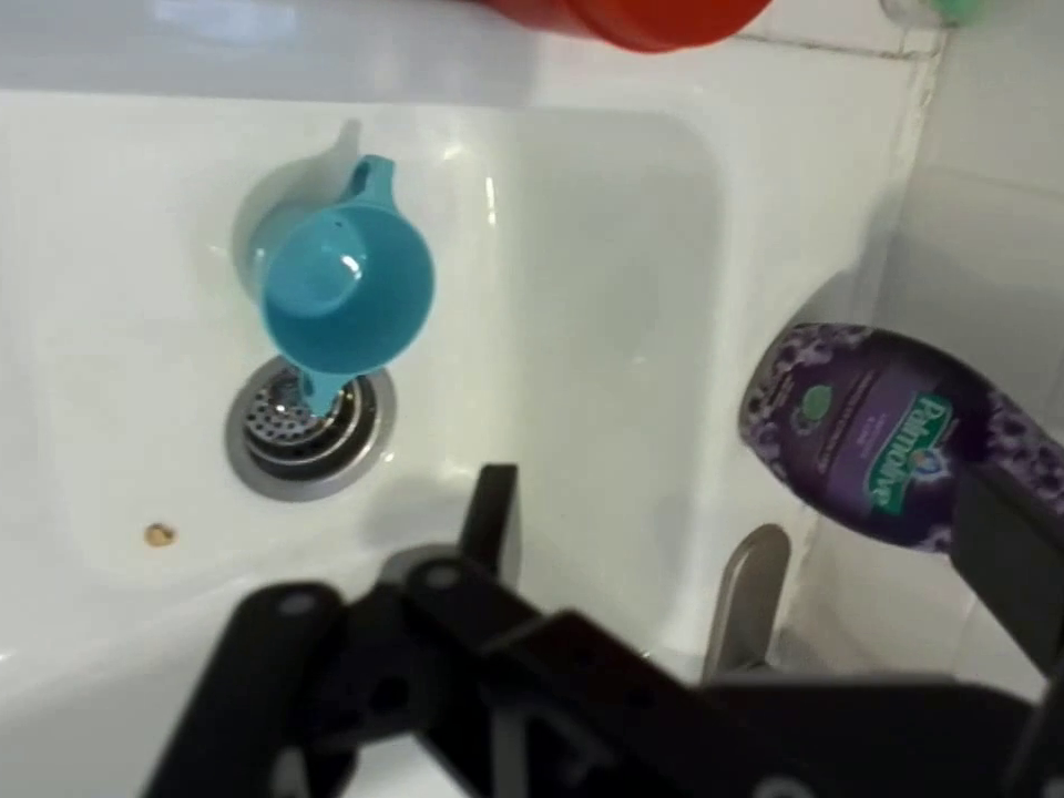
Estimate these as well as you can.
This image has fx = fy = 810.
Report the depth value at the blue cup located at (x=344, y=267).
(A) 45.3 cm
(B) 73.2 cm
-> A
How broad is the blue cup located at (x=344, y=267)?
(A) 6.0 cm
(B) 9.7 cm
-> B
